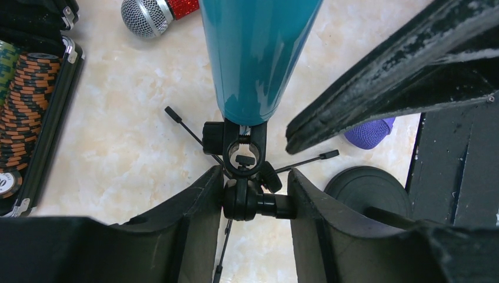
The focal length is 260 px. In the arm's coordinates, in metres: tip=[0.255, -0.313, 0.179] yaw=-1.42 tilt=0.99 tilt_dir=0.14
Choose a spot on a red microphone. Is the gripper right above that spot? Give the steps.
Red microphone: pixel (147, 15)
Spot straight below the gripper: (253, 174)
Gap right in the picture ≈ -0.115 m
Gap up in the picture ≈ 0.170 m
Picture right, in the arm's axes = (cos(yaw), sin(yaw)) = (cos(-1.42), sin(-1.42)) = (0.150, -0.989)
Picture up, in the arm's axes = (-sin(yaw), cos(yaw)) = (0.989, 0.150)
Move = gap right * picture right + gap up * picture up = -0.115 * (0.150, -0.989) + 0.170 * (0.989, 0.150) = (0.151, 0.139) m
Target = tip + move = (0.255, -0.313) + (0.151, 0.139) = (0.406, -0.174) m
Length of the move = sqrt(0.151^2 + 0.139^2) = 0.205 m
Lined up (within 0.02 m)? 0.205 >= 0.02, so no
